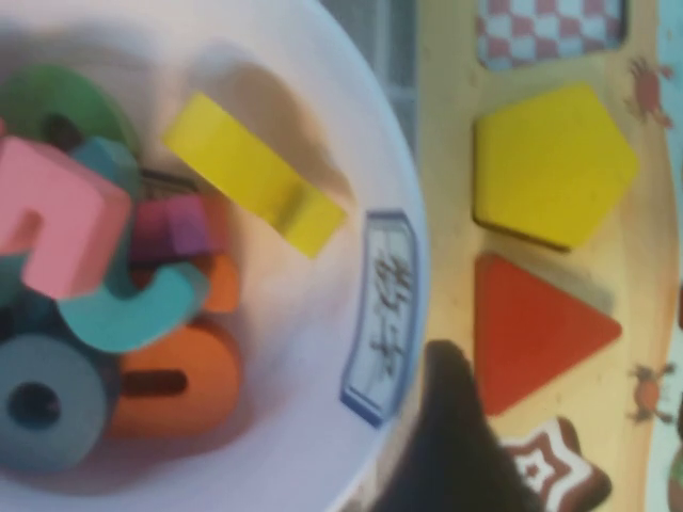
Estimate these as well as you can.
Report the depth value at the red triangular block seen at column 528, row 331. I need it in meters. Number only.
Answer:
0.149
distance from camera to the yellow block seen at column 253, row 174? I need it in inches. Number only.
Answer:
5.0
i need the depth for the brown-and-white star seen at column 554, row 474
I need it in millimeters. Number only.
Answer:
160
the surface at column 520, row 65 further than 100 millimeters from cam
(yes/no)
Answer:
Yes
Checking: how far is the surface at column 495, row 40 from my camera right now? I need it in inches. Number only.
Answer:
5.9
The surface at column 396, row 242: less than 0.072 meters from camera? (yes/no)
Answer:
No
